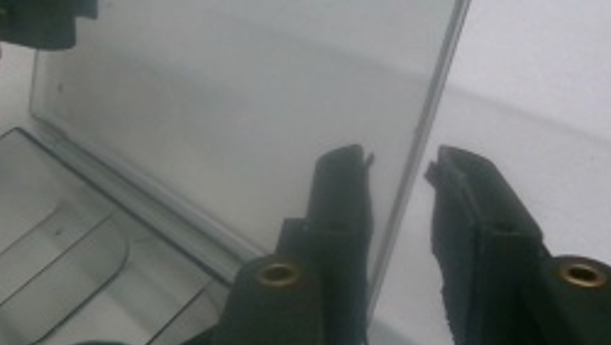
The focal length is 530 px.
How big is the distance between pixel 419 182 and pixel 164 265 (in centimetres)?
10.6

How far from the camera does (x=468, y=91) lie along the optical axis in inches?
9.66

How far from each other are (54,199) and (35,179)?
24mm

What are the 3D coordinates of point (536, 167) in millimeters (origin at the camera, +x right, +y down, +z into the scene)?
(92, -2, 203)

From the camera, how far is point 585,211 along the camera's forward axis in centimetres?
18.3

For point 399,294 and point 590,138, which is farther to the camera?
point 590,138

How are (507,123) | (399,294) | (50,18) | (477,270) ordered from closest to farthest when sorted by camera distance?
(477,270), (399,294), (50,18), (507,123)

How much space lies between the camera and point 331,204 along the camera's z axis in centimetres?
8.8

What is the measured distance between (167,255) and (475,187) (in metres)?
0.158

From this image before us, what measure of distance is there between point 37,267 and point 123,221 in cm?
3.8

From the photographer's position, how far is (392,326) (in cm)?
17.2

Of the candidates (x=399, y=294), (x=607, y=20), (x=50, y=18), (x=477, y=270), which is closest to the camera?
(x=477, y=270)

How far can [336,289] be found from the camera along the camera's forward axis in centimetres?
7.5

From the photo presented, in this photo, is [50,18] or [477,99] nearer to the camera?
[50,18]

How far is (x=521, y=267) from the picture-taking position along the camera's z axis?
0.072m

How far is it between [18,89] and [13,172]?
0.090 m

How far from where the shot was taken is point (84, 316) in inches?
8.17

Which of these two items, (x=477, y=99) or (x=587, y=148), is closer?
(x=587, y=148)

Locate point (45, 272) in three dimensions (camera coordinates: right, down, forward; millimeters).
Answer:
(-106, 41, 229)

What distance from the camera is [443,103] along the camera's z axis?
24.3 cm

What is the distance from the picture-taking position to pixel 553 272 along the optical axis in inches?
2.69

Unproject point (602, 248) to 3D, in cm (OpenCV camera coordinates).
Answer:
(10.1, 2.6, 17.1)
